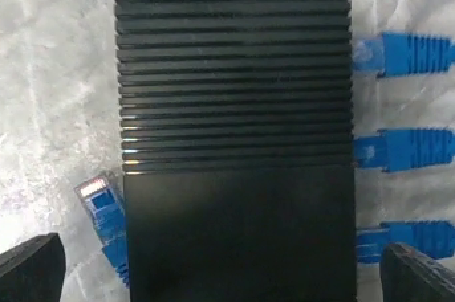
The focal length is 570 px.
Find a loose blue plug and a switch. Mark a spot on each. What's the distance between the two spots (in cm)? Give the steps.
Loose blue plug: at (106, 212), depth ≈ 18.5 cm
Switch: at (240, 237), depth ≈ 16.3 cm
Gap across the image ≈ 4.4 cm
Depth gap = 18.5 - 16.3 = 2.2 cm
Distance = √(gap across the image² + depth gap²) = √(4.4² + 2.2²) = 4.9 cm
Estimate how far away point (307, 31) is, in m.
0.160
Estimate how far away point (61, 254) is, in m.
0.152
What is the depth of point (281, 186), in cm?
16.3
